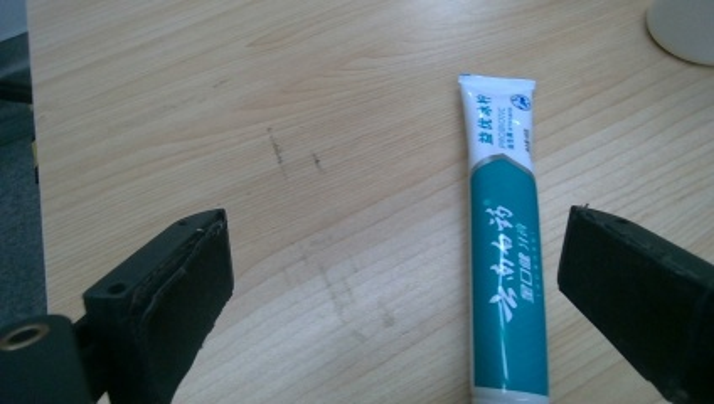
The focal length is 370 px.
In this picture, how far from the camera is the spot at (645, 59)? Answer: Approximately 233 millimeters
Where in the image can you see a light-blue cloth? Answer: I don't see a light-blue cloth.
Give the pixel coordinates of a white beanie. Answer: This photo doesn't show any white beanie.
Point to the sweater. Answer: I can't spot any sweater.
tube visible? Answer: Yes
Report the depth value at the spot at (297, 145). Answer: Approximately 230 millimeters
